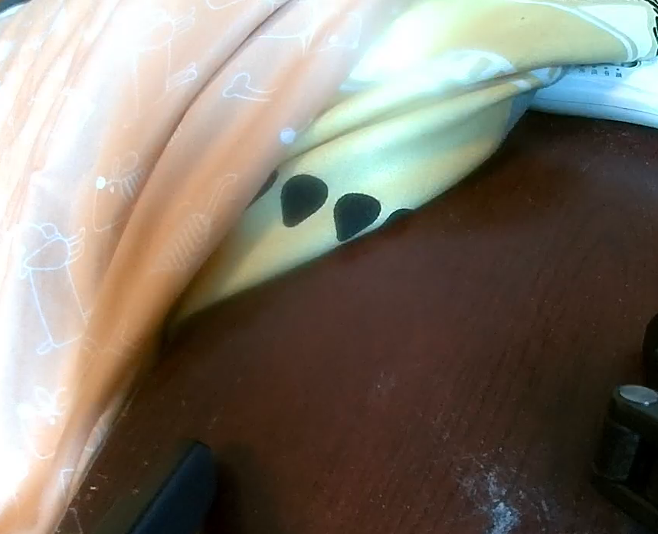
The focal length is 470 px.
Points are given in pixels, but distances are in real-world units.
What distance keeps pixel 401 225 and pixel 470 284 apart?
0.038 meters

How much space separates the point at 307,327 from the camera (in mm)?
148

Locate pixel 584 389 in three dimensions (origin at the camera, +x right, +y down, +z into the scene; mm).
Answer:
(71, 34, 115)

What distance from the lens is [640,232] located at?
151mm

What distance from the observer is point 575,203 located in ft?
0.550

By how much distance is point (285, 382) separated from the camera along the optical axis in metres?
0.137

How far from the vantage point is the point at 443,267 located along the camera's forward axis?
15.6 centimetres

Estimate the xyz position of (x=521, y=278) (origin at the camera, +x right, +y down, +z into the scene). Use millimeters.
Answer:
(63, 3, 147)

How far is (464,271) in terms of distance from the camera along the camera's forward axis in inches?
6.02

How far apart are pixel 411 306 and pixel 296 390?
0.045 meters

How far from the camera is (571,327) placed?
0.130m

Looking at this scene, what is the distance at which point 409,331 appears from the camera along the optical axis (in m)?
0.141

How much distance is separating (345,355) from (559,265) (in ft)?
0.258

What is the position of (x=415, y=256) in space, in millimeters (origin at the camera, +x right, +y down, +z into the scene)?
(30, -4, 162)

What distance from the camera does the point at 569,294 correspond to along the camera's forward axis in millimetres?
139
